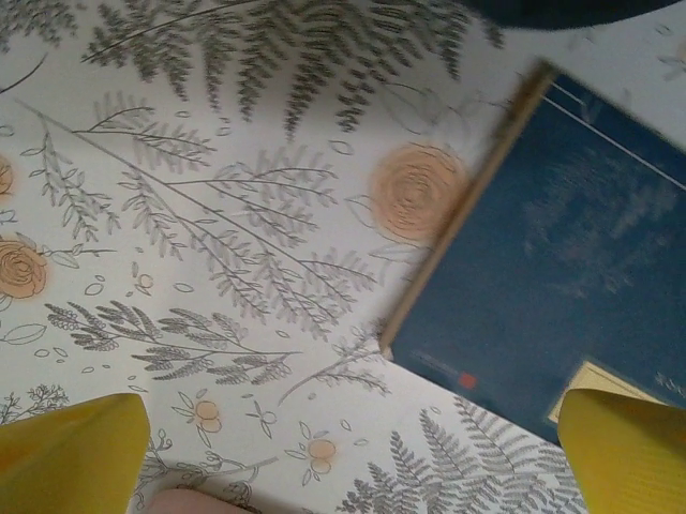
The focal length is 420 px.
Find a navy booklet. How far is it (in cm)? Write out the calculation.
Position in the image: (568, 289)
Opposite edges: (507, 419), (664, 140)
Span in the image = sqrt((664 - 507)**2 + (419 - 140)**2) = 320 px
Real span ~ 12.7 cm
Distance from the camera = focal length * real span / span in the image = 420 * 12.7 / 320 = 16.7 cm
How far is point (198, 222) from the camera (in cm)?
17.2
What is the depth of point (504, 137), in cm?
16.3
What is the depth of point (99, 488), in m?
0.077
